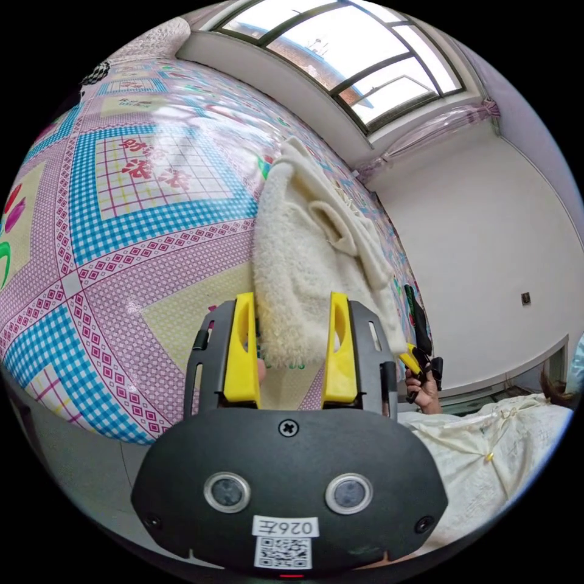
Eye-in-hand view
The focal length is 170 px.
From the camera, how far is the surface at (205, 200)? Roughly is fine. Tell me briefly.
0.19 m from the camera.
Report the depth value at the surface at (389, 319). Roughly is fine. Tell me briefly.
Looks like 0.49 m.
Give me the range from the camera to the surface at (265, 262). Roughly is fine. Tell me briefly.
Somewhere near 0.19 m.
